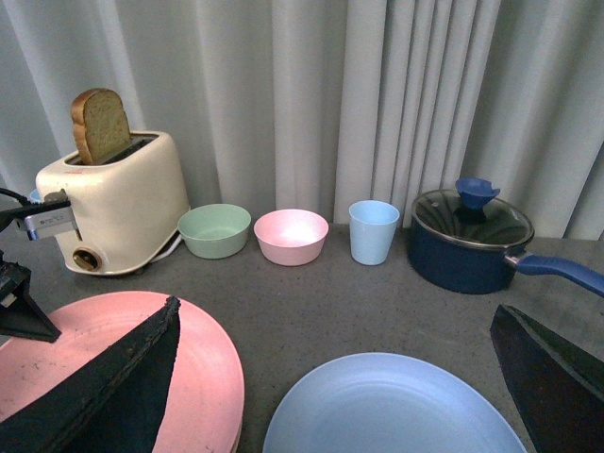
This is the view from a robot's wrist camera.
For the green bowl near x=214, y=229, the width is 0.109 m.
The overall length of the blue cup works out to 0.103 m.
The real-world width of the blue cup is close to 0.065 m.
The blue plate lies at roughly 0.368 m from the camera.
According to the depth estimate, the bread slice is 0.530 m from the camera.
